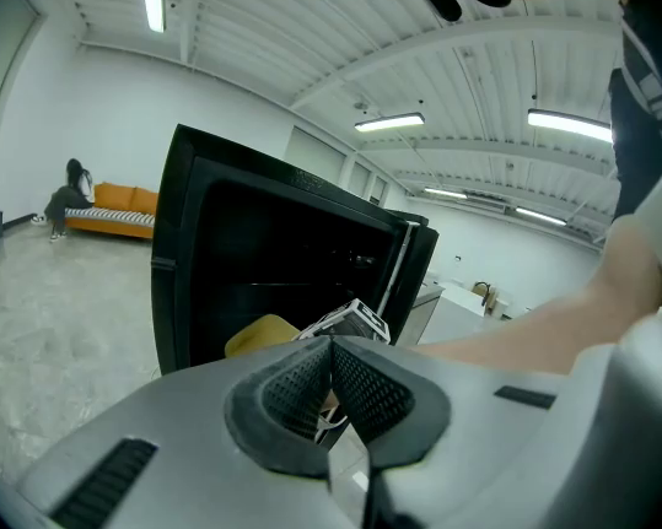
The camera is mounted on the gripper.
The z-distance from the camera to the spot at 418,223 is thirty-three centimetres.
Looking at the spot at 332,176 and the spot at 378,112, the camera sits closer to the spot at 378,112.
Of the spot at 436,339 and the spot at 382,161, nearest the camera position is the spot at 436,339.
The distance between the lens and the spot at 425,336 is two hundred fourteen centimetres.
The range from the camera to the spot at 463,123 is one hundred eighty-eight centimetres.
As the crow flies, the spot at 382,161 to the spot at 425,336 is four hundred four centimetres.
